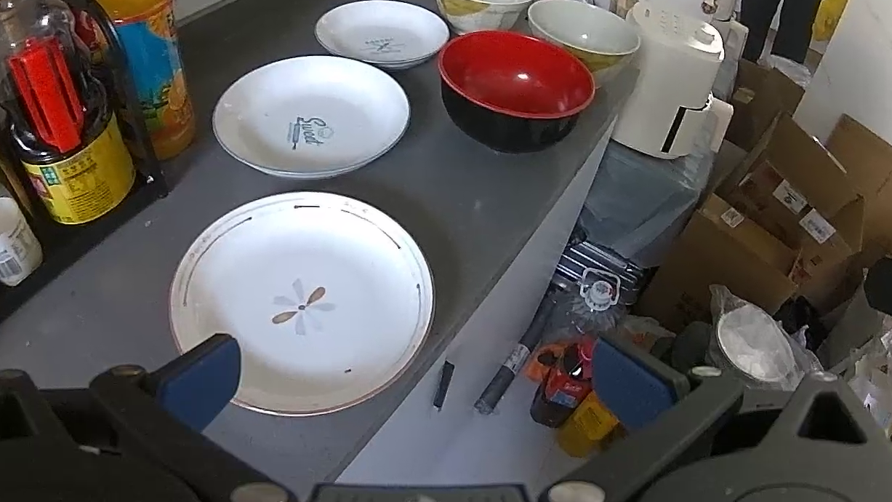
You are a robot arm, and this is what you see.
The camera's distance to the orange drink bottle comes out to 0.397 m.
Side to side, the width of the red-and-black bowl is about 0.158 m.
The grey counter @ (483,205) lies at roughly 0.506 m from the camera.
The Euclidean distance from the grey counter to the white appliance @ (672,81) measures 0.562 m.
